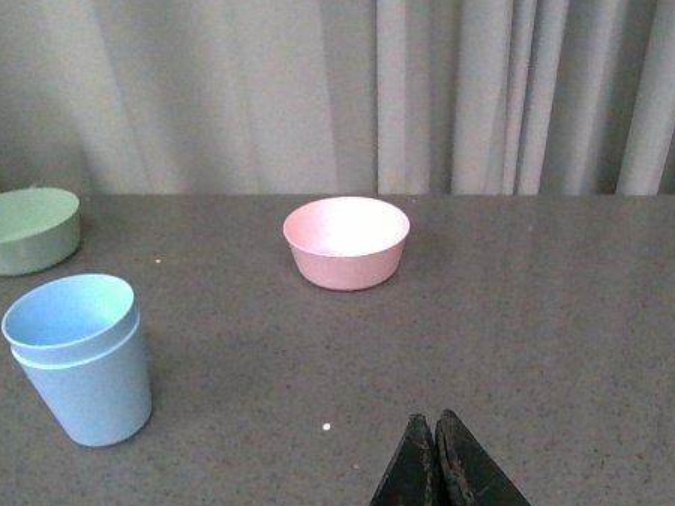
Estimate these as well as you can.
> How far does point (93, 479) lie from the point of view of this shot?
I'd estimate 38.0 centimeters.
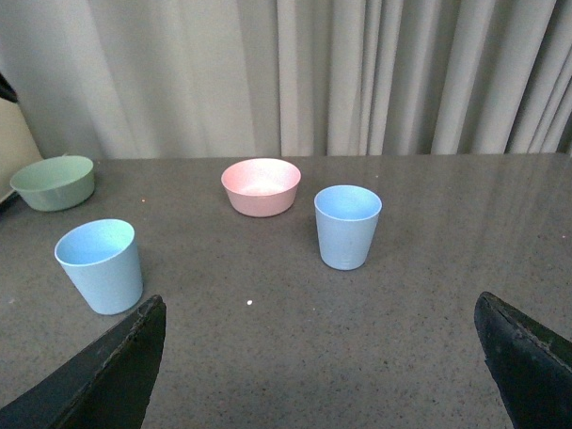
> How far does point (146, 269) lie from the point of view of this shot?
I'd estimate 46.3 centimeters.
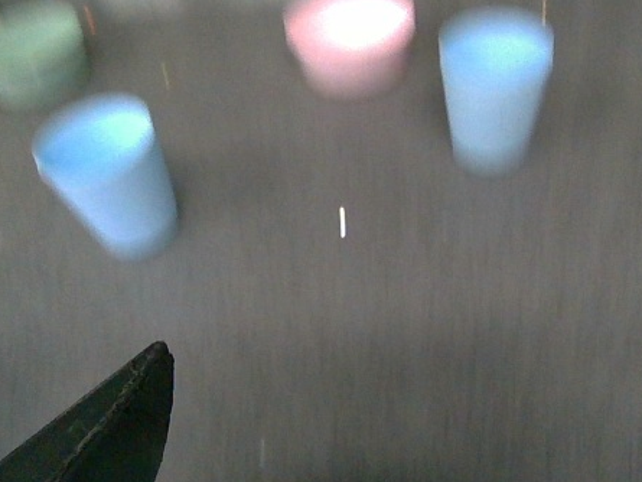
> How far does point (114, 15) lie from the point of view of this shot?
I'd estimate 73.0 centimeters.
